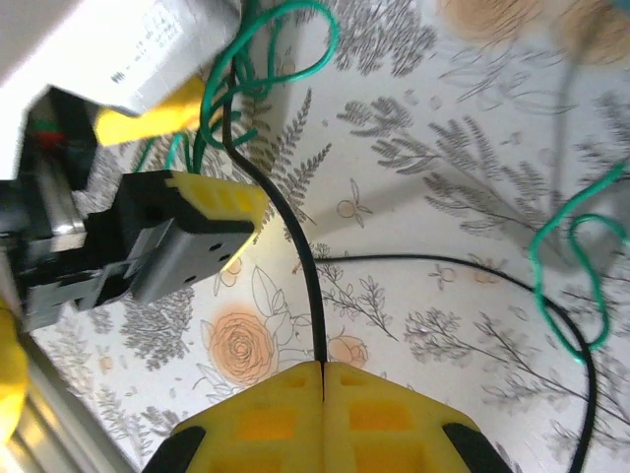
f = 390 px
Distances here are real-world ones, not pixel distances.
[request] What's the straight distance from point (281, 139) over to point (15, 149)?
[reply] 11.1 centimetres
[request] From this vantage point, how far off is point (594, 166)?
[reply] 13.8 centimetres
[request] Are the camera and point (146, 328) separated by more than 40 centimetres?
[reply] no
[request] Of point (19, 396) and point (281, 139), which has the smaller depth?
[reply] point (281, 139)
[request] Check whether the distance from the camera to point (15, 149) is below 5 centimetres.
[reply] no
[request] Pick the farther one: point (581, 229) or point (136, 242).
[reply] point (581, 229)
